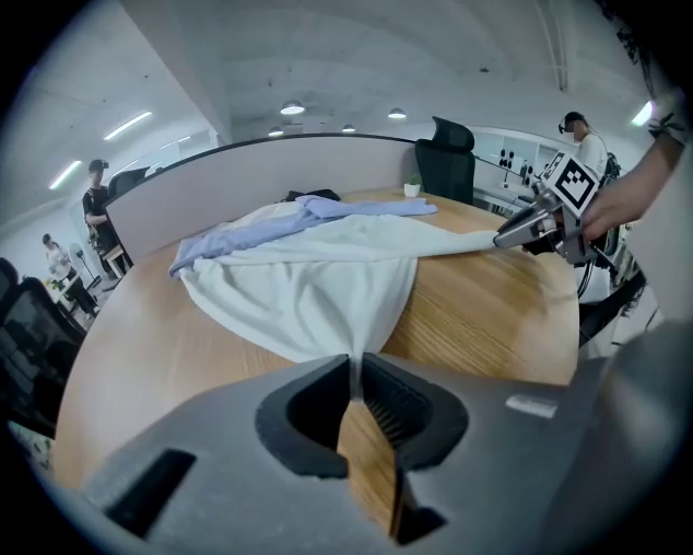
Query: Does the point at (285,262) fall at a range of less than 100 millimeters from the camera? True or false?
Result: false
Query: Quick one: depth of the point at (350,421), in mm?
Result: Roughly 90 millimeters from the viewpoint.
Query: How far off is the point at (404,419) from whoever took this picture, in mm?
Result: That's 66 millimeters.
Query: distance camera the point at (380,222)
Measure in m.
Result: About 0.334 meters from the camera.
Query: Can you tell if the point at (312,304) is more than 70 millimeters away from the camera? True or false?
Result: true
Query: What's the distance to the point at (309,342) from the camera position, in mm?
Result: I'd estimate 140 millimeters.
